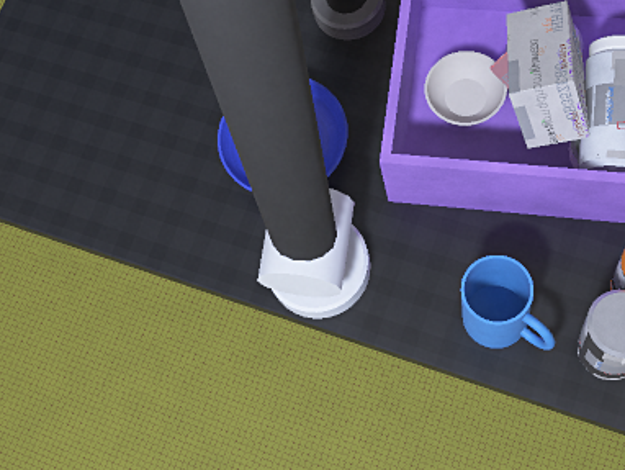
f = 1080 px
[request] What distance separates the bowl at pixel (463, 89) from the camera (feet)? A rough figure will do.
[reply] 4 feet.
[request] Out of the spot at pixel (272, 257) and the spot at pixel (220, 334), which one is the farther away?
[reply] The spot at pixel (220, 334).
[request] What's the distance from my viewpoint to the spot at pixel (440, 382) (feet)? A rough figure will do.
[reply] 7 feet.
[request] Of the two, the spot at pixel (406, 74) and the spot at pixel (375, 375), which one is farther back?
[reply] The spot at pixel (375, 375).
